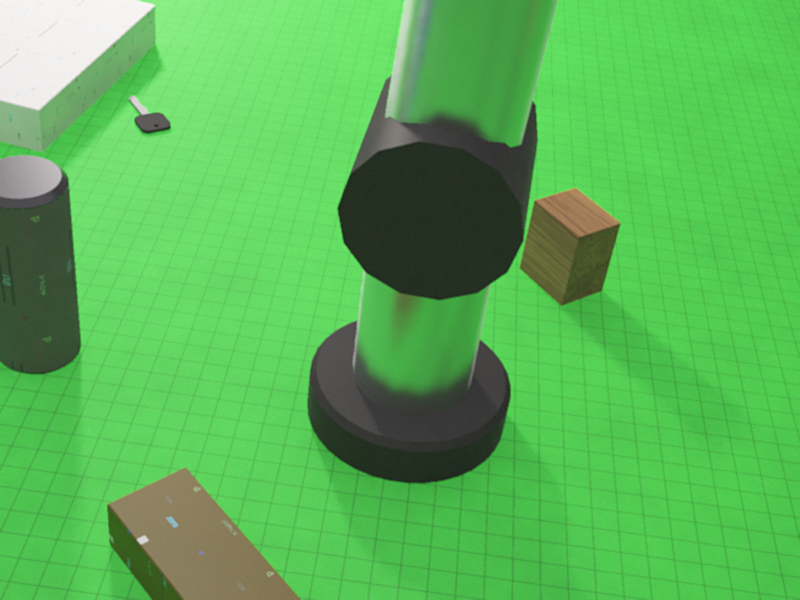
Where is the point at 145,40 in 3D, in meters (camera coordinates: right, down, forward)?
(-0.233, -0.237, 1.078)

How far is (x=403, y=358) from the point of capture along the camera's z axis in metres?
0.678

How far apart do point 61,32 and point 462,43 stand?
0.576m

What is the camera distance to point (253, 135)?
997 mm

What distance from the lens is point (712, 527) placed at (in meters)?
0.707

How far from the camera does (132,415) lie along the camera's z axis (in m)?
0.726

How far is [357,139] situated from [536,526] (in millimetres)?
433

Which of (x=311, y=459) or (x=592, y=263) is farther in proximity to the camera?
(x=592, y=263)

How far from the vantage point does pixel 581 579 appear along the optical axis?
0.665 metres

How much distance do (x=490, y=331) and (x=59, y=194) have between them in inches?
12.27

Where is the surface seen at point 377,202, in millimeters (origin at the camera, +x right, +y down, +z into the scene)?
(-11, -49, 597)

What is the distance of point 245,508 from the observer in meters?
0.679

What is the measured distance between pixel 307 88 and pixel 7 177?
1.428ft

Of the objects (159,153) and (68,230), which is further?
(159,153)

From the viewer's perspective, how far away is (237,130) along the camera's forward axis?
1000mm

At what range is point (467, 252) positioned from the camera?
606mm

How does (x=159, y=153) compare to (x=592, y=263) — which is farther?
(x=159, y=153)
